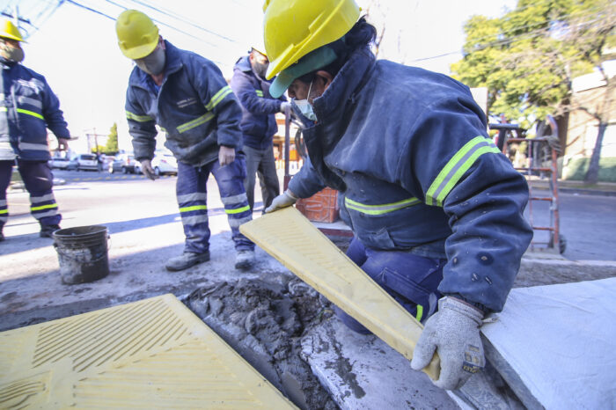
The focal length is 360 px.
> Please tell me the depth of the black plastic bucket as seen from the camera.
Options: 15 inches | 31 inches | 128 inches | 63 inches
63 inches
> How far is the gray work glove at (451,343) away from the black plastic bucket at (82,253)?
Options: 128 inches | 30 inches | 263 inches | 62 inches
62 inches
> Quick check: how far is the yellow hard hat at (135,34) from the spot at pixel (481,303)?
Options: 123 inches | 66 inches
66 inches
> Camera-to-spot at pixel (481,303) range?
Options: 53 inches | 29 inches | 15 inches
29 inches
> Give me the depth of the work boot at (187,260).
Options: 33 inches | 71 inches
71 inches
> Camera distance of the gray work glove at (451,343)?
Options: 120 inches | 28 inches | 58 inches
28 inches
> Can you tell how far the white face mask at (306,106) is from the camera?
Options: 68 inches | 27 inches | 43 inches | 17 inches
43 inches
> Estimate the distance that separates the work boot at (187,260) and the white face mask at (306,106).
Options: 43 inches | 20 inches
43 inches
